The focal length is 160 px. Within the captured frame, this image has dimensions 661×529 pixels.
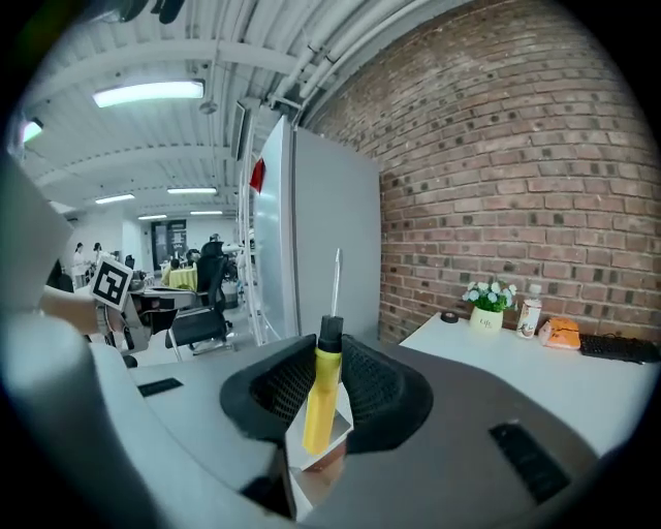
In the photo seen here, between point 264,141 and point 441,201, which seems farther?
point 264,141

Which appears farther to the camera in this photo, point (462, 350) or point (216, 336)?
point (216, 336)

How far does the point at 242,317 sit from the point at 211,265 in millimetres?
1200

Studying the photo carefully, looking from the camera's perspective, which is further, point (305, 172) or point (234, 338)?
point (234, 338)

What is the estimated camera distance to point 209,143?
6.218 ft

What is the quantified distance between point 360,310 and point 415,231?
1.544ft

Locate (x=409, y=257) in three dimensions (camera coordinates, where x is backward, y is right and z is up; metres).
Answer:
(-0.742, 0.404, 0.021)

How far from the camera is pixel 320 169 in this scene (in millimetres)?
545

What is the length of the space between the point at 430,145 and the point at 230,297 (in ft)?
10.540

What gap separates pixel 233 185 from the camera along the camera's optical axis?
3.741 meters

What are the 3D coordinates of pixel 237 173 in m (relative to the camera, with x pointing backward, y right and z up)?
(-3.133, -2.227, 2.134)

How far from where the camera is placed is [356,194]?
671mm

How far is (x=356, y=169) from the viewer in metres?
0.663

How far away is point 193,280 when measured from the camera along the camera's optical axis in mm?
2276

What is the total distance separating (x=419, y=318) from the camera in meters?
0.705

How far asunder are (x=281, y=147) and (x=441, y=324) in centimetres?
86.4

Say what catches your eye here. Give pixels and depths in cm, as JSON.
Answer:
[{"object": "screwdriver", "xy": [321, 398], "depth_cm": 9.9}]

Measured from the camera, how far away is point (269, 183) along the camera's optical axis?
548 millimetres
